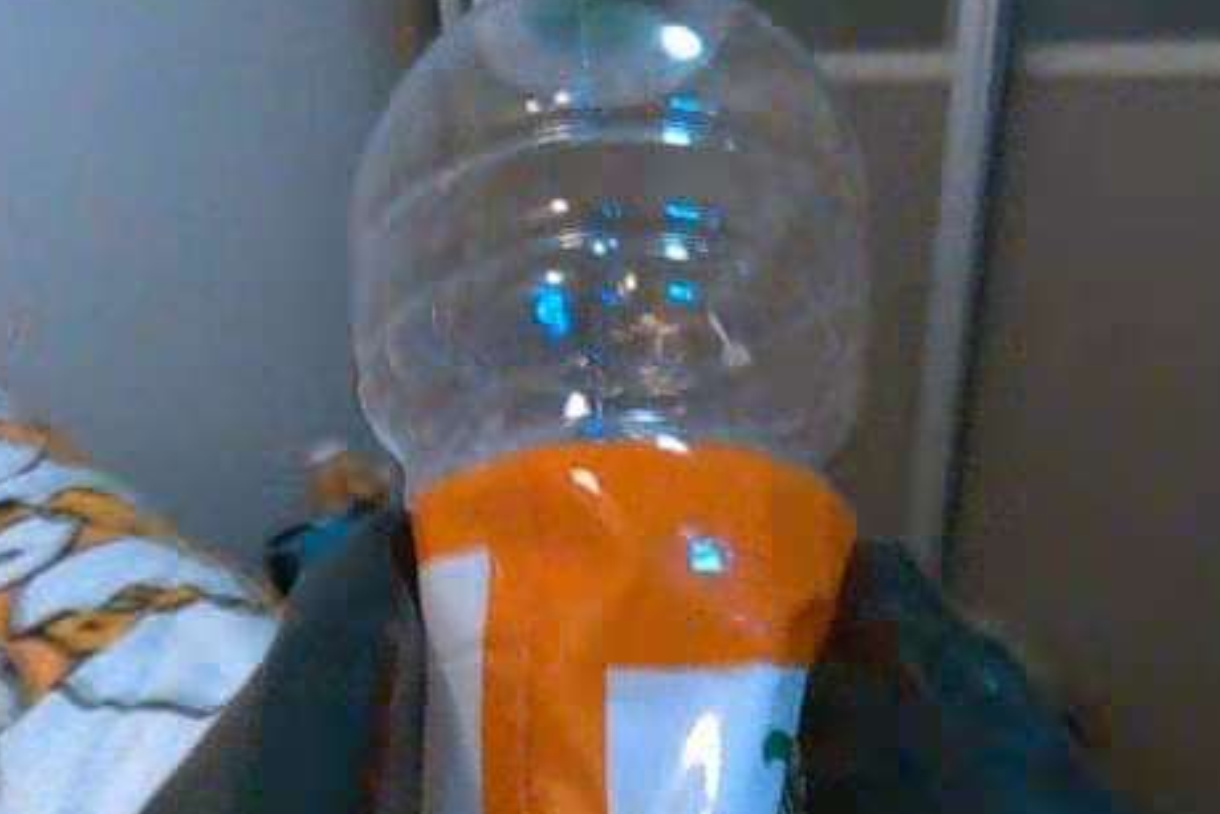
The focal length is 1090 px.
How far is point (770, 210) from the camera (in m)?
0.093
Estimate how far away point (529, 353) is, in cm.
8.9
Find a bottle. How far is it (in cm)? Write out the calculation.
Location: (608, 221)
Opposite edges: (411, 497), (832, 490)
Span in pixels = sqrt((832 - 411)^2 + (497 - 490)^2) = 421 px
Real span ≈ 3.5 cm
Depth = focal length * real span / span in pixels = 1090 * 3.5 / 421 = 9.1 cm
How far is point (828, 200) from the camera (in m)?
0.097
